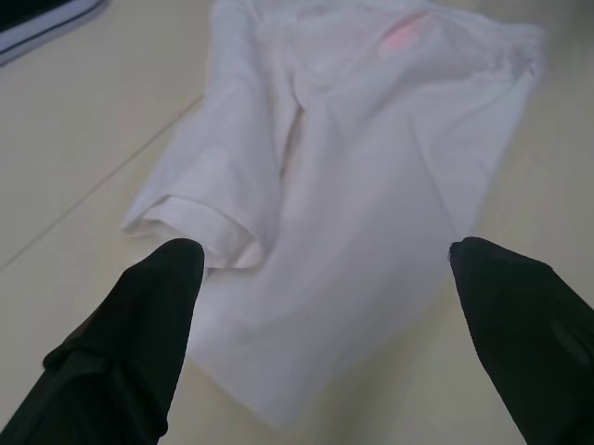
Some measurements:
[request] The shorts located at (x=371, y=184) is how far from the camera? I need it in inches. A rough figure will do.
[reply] 10 in
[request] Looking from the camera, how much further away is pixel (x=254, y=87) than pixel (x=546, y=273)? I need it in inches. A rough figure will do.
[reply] 7 in
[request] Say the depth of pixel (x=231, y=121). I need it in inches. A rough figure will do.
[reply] 9 in
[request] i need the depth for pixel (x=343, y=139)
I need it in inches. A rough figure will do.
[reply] 10 in
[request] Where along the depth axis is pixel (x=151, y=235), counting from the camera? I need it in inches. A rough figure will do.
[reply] 9 in
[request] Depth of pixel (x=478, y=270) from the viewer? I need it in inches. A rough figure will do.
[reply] 3 in
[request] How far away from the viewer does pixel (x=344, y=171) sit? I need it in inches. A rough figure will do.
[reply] 10 in
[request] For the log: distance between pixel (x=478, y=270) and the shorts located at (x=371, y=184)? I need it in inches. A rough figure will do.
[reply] 6 in
